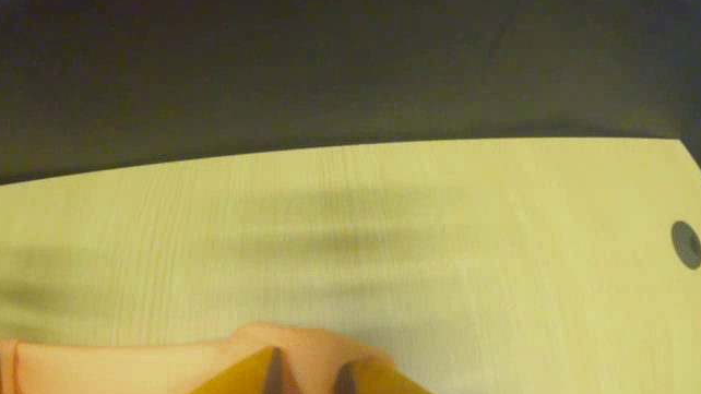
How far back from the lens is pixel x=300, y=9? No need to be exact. 0.17 meters
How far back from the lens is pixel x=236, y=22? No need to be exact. 0.17 meters
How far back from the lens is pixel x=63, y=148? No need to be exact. 0.22 meters
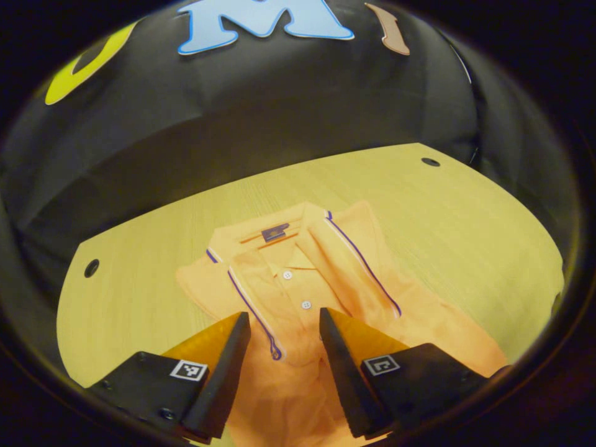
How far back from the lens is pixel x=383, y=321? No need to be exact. 0.14 meters
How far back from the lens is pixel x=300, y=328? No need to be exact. 0.17 meters
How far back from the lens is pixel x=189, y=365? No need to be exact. 0.06 meters
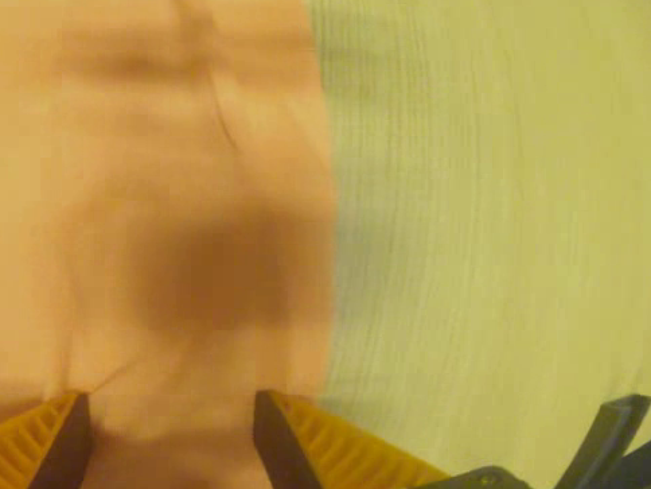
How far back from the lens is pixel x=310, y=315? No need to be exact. 0.13 meters
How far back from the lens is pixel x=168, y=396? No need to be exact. 0.12 meters
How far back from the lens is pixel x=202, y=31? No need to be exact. 0.12 meters
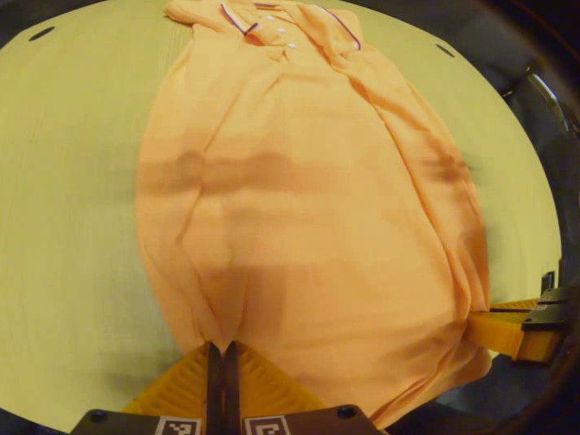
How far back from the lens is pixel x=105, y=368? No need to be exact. 0.10 meters
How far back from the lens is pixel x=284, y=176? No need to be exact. 0.16 meters
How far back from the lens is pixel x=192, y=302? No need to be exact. 0.13 meters
